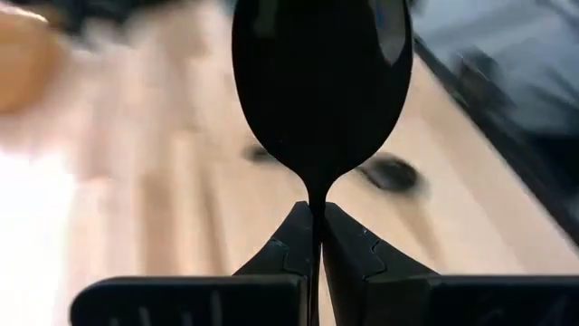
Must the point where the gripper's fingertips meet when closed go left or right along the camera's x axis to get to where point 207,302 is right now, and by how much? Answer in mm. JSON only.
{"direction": "left", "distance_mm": 20}

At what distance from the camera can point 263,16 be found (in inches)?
3.45

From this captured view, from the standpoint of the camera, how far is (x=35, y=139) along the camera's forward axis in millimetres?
432

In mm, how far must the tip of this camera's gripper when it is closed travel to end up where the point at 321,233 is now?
17

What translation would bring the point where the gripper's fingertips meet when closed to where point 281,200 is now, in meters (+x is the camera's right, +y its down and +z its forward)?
(-0.021, 0.021, 0.221)

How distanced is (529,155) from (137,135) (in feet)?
1.617

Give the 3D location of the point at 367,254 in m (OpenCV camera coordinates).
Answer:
(0.017, 0.020, 0.067)

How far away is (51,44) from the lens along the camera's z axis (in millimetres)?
491

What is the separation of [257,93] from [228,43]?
1.496ft

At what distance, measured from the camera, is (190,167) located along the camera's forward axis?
1.216 ft

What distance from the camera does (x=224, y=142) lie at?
1.263 feet

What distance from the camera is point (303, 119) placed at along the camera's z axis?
0.093 meters

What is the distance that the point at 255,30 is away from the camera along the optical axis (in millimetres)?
89

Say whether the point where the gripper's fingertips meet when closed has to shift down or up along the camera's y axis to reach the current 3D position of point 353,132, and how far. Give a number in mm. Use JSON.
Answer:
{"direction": "up", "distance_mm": 29}

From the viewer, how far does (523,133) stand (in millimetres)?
338

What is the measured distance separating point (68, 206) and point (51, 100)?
0.737 feet

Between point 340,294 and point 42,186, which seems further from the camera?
point 42,186

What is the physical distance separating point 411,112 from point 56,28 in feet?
1.985

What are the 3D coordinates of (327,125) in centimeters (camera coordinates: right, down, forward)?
(1.1, -1.3, 9.3)

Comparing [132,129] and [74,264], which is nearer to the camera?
[74,264]

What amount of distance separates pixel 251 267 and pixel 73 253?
366 millimetres

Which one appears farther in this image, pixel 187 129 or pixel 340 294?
pixel 187 129

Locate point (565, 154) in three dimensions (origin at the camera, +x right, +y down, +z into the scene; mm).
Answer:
(305, -12, 322)

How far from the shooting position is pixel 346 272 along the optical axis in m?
0.071

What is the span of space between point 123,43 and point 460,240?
24.33 inches

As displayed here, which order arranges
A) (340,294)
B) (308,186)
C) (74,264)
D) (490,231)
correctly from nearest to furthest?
1. (340,294)
2. (308,186)
3. (490,231)
4. (74,264)

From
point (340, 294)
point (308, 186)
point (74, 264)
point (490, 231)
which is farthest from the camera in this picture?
point (74, 264)
